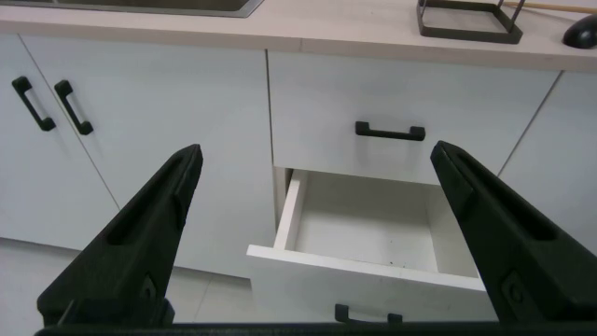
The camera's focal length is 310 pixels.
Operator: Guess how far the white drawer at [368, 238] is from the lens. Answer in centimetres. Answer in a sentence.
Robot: The camera is separated from the white drawer at [368, 238] by 64.1 cm.
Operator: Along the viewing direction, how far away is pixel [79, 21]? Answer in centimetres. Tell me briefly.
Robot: The camera sees pixel [79, 21] at a depth of 42.5 cm.
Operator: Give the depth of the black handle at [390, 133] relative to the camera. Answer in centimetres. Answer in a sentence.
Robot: In camera coordinates, the black handle at [390, 133] has a depth of 44.3 cm.
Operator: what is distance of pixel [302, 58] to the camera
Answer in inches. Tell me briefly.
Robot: The depth of pixel [302, 58] is 16.1 in.
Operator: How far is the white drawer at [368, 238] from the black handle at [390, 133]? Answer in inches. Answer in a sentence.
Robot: The straight-line distance between the white drawer at [368, 238] and the black handle at [390, 133] is 11.0 in.
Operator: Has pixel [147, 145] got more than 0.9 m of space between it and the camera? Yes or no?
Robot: no
